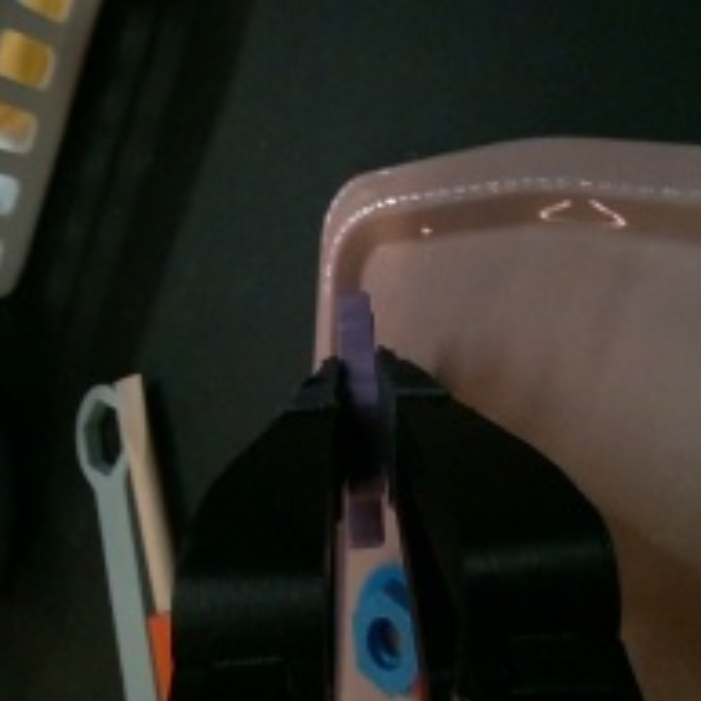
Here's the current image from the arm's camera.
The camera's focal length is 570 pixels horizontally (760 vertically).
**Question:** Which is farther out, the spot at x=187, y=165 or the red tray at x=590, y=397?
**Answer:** The spot at x=187, y=165 is deeper.

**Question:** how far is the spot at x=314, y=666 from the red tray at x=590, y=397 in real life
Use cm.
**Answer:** That's roughly 11.9 centimetres.

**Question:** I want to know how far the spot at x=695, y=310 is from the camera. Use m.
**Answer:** 0.152 metres or so.

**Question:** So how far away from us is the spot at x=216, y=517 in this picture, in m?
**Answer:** Depth: 0.081 metres.

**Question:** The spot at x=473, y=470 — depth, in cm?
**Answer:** Depth: 8.9 centimetres.

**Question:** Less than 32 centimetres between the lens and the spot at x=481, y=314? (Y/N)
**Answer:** Y

